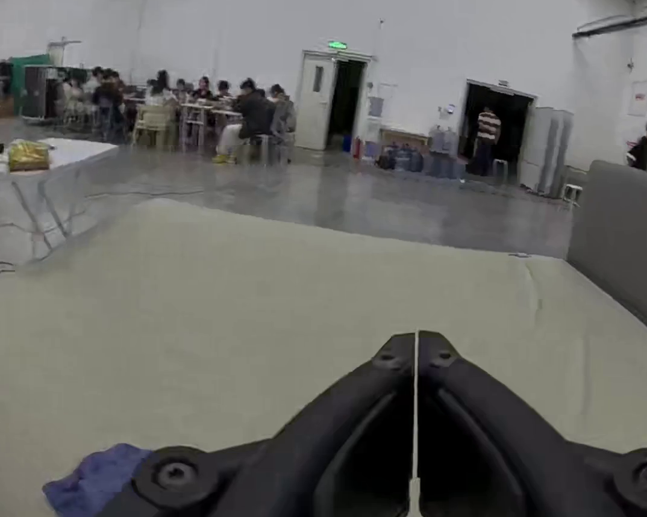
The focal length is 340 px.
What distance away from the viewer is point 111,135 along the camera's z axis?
5.184m

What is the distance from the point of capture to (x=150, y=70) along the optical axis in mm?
6777

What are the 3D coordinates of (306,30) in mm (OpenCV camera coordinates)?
(-566, -4555, 5969)

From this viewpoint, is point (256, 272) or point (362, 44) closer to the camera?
point (256, 272)

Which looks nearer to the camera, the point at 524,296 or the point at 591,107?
the point at 524,296

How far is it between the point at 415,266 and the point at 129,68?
883.2 centimetres

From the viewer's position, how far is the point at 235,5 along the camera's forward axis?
5.924 metres

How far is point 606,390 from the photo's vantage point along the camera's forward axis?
0.590 metres

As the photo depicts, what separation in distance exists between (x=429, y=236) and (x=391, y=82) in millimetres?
4480

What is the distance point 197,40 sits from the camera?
6347 millimetres

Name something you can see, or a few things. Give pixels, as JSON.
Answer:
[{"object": "white folding table", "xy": [79, 154]}, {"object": "shirt", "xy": [94, 487]}]

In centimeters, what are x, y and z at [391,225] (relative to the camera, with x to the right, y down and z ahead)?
(67.2, -32.3, 333.7)

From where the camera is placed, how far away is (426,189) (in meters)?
5.064

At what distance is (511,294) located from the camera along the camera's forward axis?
1049mm

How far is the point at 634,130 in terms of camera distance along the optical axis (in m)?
4.957

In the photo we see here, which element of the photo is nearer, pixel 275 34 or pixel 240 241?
pixel 240 241

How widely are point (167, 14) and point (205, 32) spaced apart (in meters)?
1.259

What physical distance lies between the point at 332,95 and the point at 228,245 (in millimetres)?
6309
